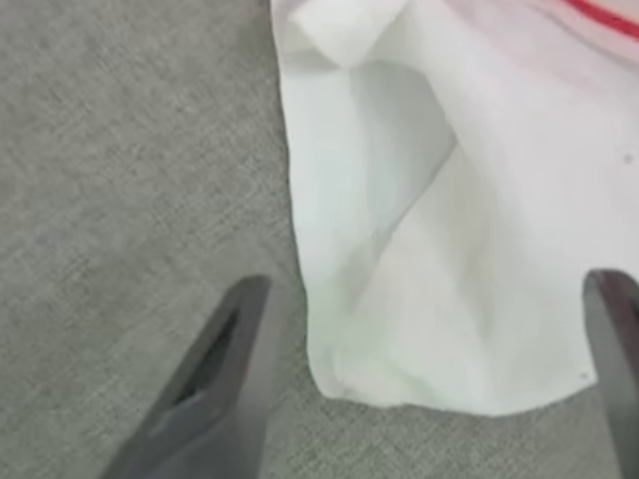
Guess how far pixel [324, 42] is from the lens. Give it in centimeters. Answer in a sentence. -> Pixel [324, 42] is at a depth of 16.2 cm.
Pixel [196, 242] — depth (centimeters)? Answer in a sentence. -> The camera sees pixel [196, 242] at a depth of 17.9 cm.
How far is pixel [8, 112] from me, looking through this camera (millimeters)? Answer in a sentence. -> The z-distance from the camera to pixel [8, 112] is 186 mm.
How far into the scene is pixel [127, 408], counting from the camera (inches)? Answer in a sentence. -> From the viewpoint of this photo, pixel [127, 408] is 6.8 in away.
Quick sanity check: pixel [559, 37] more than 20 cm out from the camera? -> no
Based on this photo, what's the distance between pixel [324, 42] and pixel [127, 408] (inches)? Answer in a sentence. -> Pixel [127, 408] lies at a distance from pixel [324, 42] of about 3.4 in.
